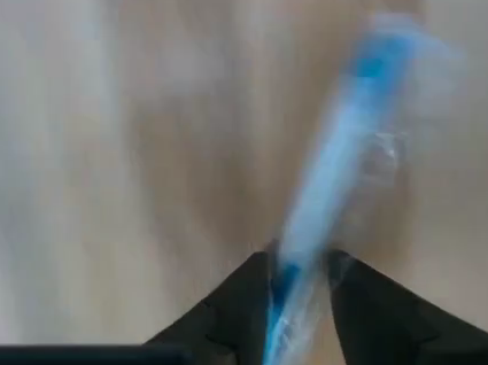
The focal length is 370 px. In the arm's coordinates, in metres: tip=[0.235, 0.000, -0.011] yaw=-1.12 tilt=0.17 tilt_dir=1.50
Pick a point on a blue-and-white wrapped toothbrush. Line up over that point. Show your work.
Blue-and-white wrapped toothbrush: at (340, 192)
Where the gripper would land: (302, 259)
Offset right in the picture ≈ 0.010 m
Offset up in the picture ≈ 0.022 m
Picture right, in the arm's axes = (cos(yaw), sin(yaw)) = (cos(-1.12), sin(-1.12)) = (0.436, -0.900)
Picture up, in the arm's axes = (-sin(yaw), cos(yaw)) = (0.900, 0.436)
Move = offset right × picture right + offset up × picture up = 0.010 × (0.436, -0.900) + 0.022 × (0.900, 0.436) = (0.024, 0.001) m
New position = tip + move = (0.235, 0.000) + (0.024, 0.001) = (0.259, 0.001) m
Distance to move = √(0.024² + 0.001²) = 0.024 m
Lined up to begin with (within 0.02 m)? 0.024 ≥ 0.02, so no
